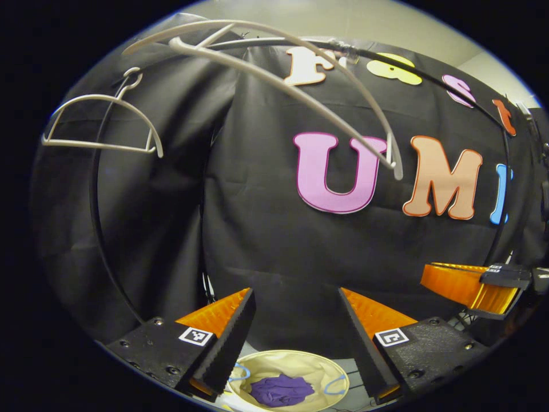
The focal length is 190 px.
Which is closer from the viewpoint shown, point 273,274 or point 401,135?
point 401,135

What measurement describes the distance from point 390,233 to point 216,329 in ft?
1.76

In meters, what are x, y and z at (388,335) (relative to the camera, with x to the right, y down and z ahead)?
(0.053, 0.073, 0.054)

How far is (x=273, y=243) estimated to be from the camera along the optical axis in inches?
22.81

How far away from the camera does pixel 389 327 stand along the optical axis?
0.07 m

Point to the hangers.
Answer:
(103, 123)

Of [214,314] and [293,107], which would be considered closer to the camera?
[214,314]

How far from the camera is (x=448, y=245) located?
0.38 meters

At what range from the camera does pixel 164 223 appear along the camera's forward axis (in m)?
0.51

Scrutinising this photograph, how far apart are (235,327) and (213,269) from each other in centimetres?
63.4

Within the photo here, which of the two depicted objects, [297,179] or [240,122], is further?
[240,122]

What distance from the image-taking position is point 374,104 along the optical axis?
0.566ft

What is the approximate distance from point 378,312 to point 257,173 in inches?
22.88

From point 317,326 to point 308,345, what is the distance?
0.548 ft

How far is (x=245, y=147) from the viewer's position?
0.64 m

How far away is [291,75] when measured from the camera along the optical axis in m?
0.58

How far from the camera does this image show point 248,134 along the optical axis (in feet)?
2.10

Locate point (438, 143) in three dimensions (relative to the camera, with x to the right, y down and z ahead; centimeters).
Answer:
(47.4, -21.7, 34.5)
